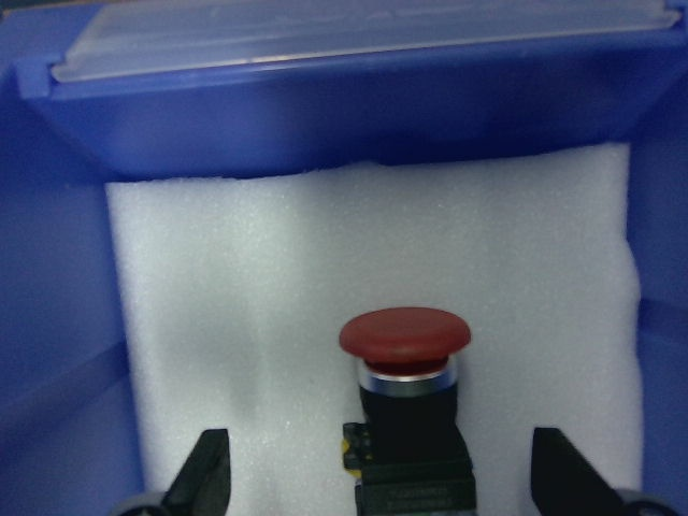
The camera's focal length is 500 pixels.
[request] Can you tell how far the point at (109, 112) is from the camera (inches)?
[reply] Maybe 5.6 in.
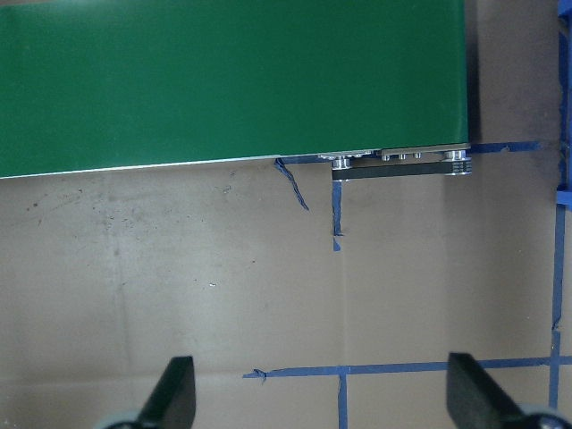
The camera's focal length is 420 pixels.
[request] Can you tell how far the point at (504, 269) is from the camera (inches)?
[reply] Maybe 17.8 in.
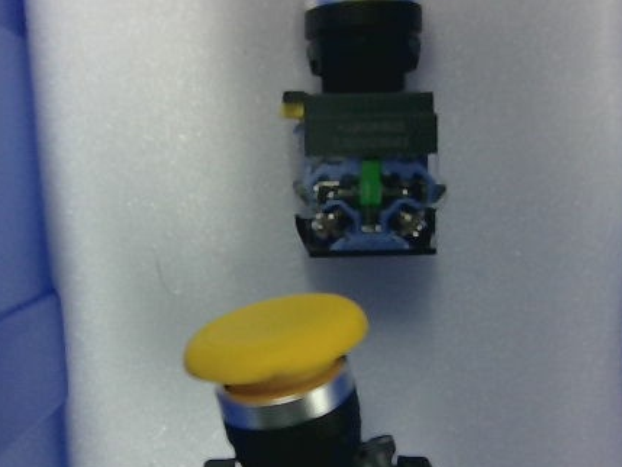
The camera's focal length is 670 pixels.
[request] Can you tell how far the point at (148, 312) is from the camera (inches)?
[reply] Maybe 7.9 in.
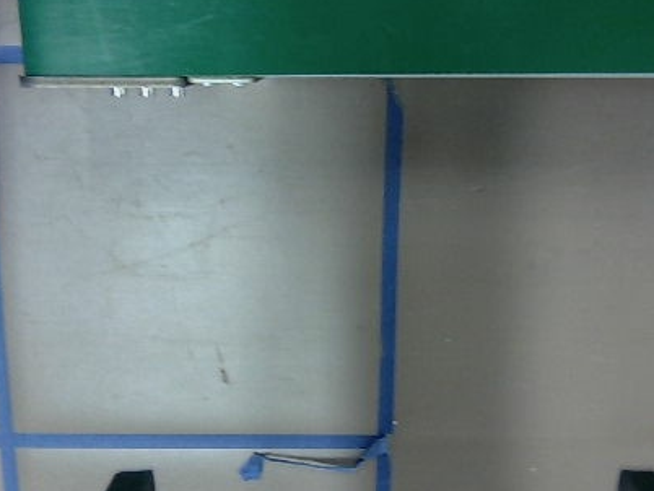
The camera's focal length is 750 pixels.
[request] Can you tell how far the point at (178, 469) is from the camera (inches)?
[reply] Maybe 19.4 in.
